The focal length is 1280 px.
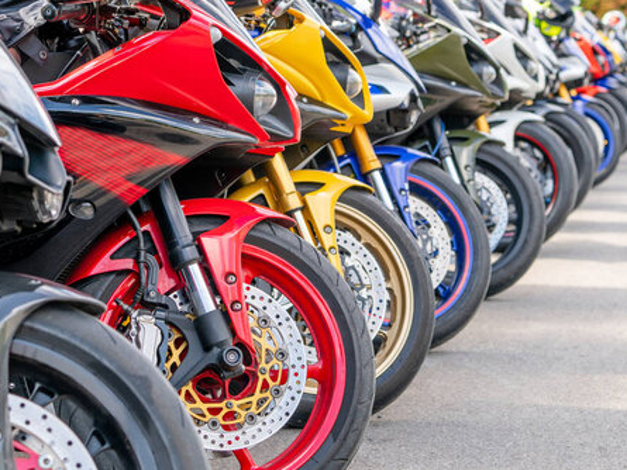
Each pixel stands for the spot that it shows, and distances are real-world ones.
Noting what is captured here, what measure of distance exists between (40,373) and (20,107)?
427 millimetres

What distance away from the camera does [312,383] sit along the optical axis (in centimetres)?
382

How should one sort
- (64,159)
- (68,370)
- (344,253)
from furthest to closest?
(344,253) > (64,159) > (68,370)

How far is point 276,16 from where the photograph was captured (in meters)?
3.79

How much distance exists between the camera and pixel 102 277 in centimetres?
289

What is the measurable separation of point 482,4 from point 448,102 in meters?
2.06

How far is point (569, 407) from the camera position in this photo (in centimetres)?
422

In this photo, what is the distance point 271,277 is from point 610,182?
876 centimetres

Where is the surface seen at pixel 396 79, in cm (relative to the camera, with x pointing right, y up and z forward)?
(30, 57, 466)

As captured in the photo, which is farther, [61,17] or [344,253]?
[344,253]

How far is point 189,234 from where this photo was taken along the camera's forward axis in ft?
9.38

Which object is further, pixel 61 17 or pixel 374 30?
pixel 374 30

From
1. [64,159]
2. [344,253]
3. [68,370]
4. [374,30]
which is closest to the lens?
[68,370]

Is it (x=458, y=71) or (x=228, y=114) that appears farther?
(x=458, y=71)

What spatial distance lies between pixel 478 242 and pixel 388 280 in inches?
35.3

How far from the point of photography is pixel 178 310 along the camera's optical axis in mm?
2907

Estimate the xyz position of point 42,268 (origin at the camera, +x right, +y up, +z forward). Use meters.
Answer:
(-0.59, -0.07, 2.79)

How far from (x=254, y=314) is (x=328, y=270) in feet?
0.67

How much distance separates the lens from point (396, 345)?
155 inches

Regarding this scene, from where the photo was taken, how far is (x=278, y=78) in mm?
3035

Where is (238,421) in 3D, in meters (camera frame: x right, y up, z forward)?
(-0.18, -0.44, 3.01)

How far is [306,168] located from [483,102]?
1.43 metres

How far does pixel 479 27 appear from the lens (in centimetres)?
709
